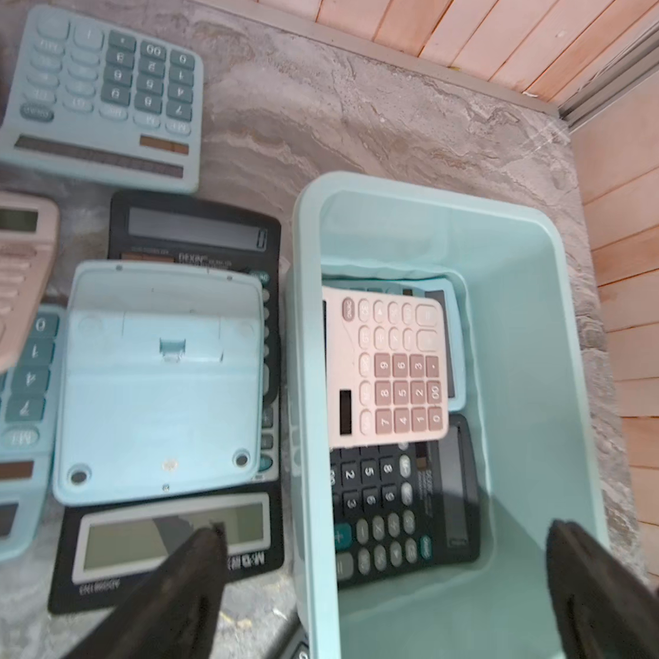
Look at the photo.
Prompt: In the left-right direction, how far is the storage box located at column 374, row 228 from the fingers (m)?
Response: 0.008 metres to the left or so.

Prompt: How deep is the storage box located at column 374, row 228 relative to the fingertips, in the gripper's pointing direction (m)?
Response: 0.216 metres.

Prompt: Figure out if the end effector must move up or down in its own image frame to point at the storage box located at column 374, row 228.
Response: Up, as the camera sees it.

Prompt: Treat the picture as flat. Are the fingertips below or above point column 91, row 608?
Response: The fingertips appear above point column 91, row 608 in the picture.

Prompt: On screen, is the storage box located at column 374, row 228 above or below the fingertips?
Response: In the photo, the storage box located at column 374, row 228 is above the fingertips.

